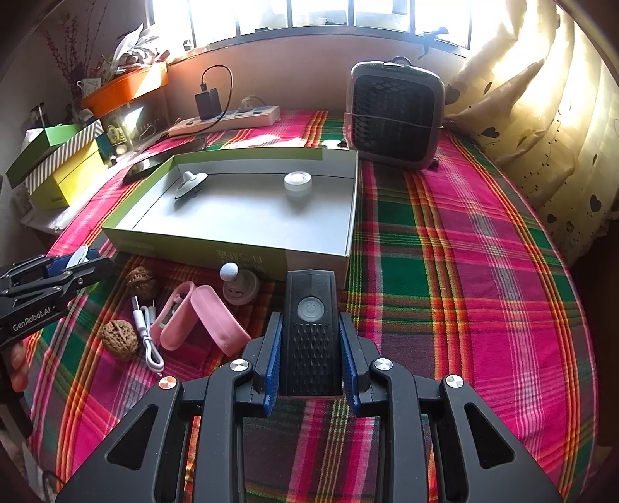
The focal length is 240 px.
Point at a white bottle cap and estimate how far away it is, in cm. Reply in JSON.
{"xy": [297, 180], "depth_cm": 21.9}
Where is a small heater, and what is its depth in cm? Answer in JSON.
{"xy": [394, 102], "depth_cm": 21.0}
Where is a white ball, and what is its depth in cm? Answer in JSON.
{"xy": [228, 271], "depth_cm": 13.8}
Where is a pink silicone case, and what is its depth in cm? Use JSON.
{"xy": [216, 317], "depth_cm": 12.8}
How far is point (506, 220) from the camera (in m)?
0.208
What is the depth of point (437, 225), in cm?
20.4
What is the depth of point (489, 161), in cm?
32.3
